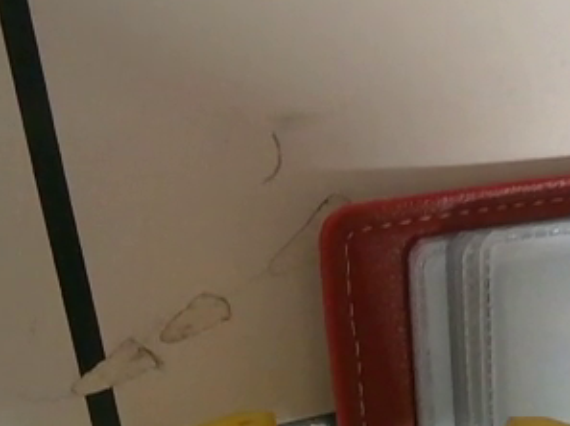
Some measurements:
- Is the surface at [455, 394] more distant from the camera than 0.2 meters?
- No
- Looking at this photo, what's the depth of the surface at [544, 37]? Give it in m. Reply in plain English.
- Roughly 0.108 meters from the viewpoint.
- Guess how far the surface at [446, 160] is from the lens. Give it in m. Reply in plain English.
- 0.111 meters from the camera.
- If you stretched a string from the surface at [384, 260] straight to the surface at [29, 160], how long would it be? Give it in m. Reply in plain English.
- approx 0.050 meters
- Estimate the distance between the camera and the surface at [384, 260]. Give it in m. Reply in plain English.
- Estimated at 0.109 meters.
